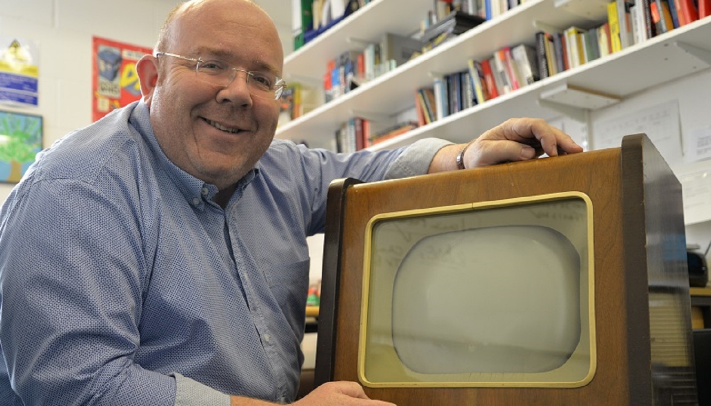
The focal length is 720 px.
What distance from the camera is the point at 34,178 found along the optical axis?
3.28ft

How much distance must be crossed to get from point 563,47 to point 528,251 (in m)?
1.91

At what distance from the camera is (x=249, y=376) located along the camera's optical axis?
104 cm

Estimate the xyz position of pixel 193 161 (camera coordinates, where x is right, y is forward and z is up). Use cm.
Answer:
(-25, 113, 6)

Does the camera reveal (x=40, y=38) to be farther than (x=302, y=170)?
Yes

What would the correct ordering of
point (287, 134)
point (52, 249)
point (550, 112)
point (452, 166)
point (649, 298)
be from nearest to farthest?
point (649, 298)
point (52, 249)
point (452, 166)
point (550, 112)
point (287, 134)

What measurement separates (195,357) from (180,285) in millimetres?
103

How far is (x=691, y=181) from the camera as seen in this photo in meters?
2.42

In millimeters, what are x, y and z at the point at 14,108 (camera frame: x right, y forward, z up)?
(-1938, 4090, 537)

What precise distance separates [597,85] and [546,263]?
6.02 ft

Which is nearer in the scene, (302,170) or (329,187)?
(329,187)

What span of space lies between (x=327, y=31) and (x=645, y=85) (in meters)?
1.69

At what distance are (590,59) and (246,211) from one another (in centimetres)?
173

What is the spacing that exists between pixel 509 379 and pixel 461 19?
2294 millimetres

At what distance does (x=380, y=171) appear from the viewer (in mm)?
1342

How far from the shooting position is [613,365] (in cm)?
75

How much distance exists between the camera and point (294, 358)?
1155mm

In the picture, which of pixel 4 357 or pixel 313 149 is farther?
pixel 313 149

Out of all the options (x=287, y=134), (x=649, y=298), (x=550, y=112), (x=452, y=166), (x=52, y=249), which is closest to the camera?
(x=649, y=298)

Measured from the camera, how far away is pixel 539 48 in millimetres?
2656

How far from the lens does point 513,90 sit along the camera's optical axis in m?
2.78

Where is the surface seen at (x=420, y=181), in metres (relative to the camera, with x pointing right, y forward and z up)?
(0.09, 0.96, 0.03)

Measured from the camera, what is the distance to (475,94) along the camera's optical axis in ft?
9.68
